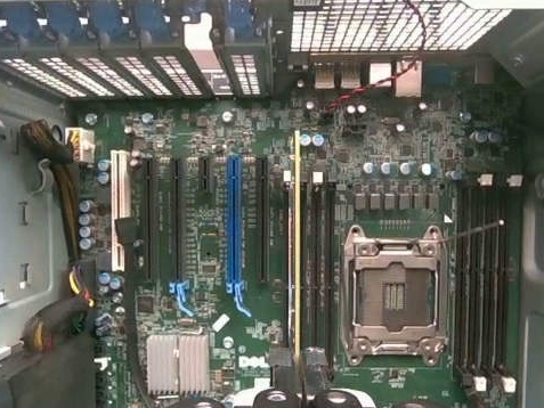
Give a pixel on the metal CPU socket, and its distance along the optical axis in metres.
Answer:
(395, 292), 0.322 metres

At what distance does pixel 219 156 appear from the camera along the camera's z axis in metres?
0.328

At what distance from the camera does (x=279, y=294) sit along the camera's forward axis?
326 mm

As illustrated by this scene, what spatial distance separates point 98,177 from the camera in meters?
0.325

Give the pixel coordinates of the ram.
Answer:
(299, 241)

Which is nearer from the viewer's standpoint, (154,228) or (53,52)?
(53,52)

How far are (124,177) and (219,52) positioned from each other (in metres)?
0.130

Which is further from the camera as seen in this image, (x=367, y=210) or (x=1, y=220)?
(x=367, y=210)

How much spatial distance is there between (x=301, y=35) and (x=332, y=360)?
222 mm

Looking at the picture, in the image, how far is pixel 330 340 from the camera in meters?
0.322

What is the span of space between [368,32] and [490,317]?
0.217 metres

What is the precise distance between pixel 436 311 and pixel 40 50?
0.296m

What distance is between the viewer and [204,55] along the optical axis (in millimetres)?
235

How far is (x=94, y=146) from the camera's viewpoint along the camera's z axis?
327mm

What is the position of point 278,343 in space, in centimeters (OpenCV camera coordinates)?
(0.5, 10.3, 32.6)

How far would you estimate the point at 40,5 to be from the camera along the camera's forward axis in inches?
8.16

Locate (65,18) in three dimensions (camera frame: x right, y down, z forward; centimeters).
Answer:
(-9.6, -8.6, 21.0)

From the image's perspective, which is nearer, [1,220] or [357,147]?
[1,220]

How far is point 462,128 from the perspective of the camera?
324 mm

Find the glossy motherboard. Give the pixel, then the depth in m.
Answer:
[192, 128], 0.329 m
